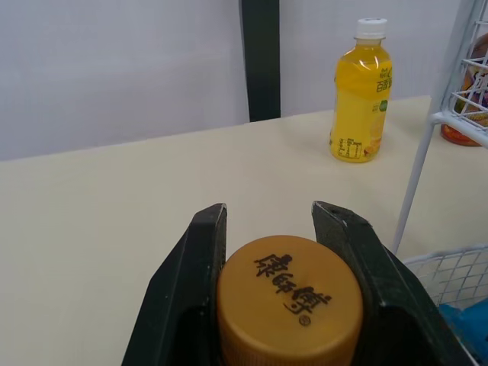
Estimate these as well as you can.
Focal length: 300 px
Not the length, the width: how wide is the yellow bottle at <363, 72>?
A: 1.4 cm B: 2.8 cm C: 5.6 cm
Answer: C: 5.6 cm
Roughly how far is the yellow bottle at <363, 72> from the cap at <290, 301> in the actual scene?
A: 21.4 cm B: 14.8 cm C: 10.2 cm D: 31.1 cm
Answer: D: 31.1 cm
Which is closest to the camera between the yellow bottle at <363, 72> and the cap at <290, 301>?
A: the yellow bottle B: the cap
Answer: B: the cap
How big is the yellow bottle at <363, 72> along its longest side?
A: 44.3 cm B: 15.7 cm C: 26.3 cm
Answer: B: 15.7 cm
